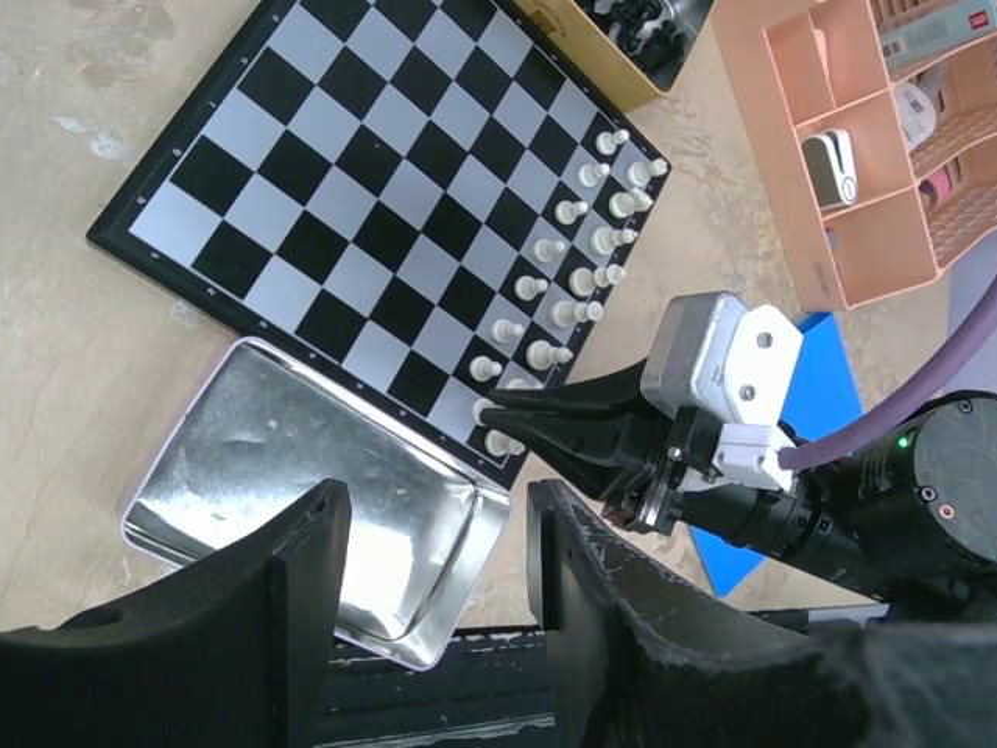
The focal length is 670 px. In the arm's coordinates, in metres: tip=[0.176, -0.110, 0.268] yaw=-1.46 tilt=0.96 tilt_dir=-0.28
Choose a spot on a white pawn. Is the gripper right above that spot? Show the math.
White pawn: pixel (594, 172)
Spot straight below the gripper: (245, 433)
Gap right in the image ≈ 0.224 m
Gap up in the image ≈ 0.177 m
Image right, in the arm's axes = (cos(yaw), sin(yaw)) = (cos(-1.46), sin(-1.46)) = (0.111, -0.994)
Image up, in the arm's axes = (-sin(yaw), cos(yaw)) = (0.994, 0.111)
Move = gap right × image right + gap up × image up = 0.224 × (0.111, -0.994) + 0.177 × (0.994, 0.111) = (0.201, -0.203) m
Goal = tip + move = (0.176, -0.110) + (0.201, -0.203) = (0.377, -0.313) m
Distance to move = √(0.201² + (-0.203)²) = 0.286 m
Lined up (within 0.02 m)? 0.286 ≥ 0.02, so no
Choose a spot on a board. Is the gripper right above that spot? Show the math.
Board: pixel (349, 183)
Spot straight below the gripper: (245, 433)
Gap right in the image ≈ 0.052 m
Gap up in the image ≈ 0.143 m
Image right, in the arm's axes = (cos(yaw), sin(yaw)) = (cos(-1.46), sin(-1.46)) = (0.111, -0.994)
Image up, in the arm's axes = (-sin(yaw), cos(yaw)) = (0.994, 0.111)
Move = gap right × image right + gap up × image up = 0.052 × (0.111, -0.994) + 0.143 × (0.994, 0.111) = (0.148, -0.036) m
Goal = tip + move = (0.176, -0.110) + (0.148, -0.036) = (0.324, -0.146) m
Distance to move = √(0.148² + (-0.036)²) = 0.152 m
Lined up (within 0.02 m)? 0.152 ≥ 0.02, so no
